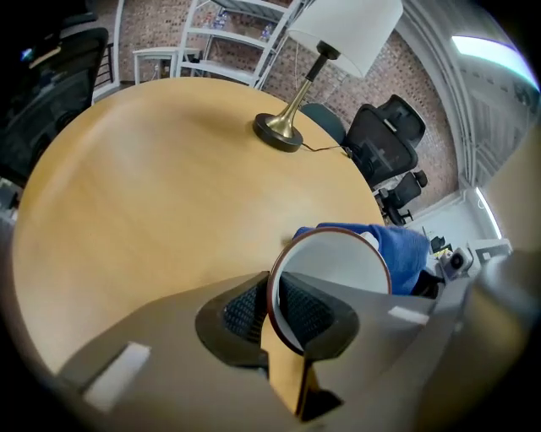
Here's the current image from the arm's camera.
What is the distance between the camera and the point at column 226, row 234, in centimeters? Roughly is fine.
around 14 cm
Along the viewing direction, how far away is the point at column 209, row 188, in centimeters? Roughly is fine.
around 15 cm
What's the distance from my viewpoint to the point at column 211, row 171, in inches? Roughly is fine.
around 7 in
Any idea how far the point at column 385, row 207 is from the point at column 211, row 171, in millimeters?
around 2589 mm
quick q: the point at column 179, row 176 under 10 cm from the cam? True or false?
false
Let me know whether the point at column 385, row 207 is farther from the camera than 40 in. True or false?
true
